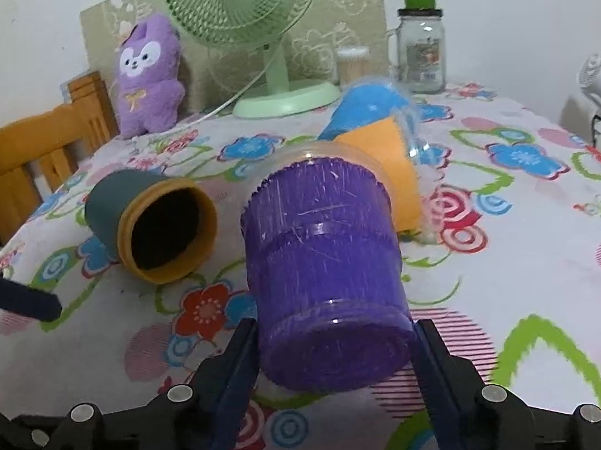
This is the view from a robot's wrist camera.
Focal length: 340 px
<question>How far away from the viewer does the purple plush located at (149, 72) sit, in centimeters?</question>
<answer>46.8 cm</answer>
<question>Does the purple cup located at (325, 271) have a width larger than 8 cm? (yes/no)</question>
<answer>no</answer>
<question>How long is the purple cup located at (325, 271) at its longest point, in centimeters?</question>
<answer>9.1 cm</answer>
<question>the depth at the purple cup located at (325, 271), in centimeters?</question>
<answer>10.3 cm</answer>
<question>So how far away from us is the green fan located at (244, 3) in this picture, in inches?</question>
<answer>13.4 in</answer>
